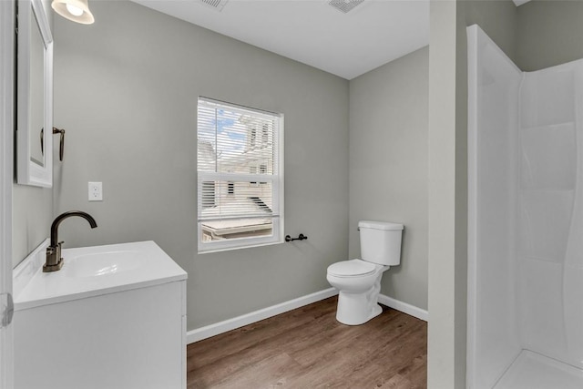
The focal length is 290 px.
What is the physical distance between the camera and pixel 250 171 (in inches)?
98.9

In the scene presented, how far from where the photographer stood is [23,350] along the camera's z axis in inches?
33.9

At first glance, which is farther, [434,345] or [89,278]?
[434,345]

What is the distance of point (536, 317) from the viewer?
74.3 inches

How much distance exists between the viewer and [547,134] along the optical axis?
72.2 inches

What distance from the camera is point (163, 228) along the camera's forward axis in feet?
6.61

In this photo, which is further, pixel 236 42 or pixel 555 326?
pixel 236 42

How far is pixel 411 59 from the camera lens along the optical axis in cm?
258

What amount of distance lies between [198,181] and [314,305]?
1614mm

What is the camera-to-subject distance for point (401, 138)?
8.75 feet

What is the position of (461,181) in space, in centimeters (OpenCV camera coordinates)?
(82, -6, 140)

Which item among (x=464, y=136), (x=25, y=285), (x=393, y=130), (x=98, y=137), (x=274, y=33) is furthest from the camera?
(x=393, y=130)

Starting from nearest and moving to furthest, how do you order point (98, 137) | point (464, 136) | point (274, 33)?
point (464, 136) → point (98, 137) → point (274, 33)

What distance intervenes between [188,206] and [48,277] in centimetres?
106

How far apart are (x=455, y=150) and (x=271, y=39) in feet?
5.76

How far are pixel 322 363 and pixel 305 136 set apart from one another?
190 cm

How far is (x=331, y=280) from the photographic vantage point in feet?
7.82

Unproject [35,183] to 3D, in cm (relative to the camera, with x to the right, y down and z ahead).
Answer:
(-100, -4, 113)

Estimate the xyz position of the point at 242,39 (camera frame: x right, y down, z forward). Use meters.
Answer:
(-0.40, -1.27, 2.37)

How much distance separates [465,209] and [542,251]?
0.91 m

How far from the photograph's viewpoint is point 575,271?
175 cm

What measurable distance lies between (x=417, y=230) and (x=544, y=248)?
2.83 ft
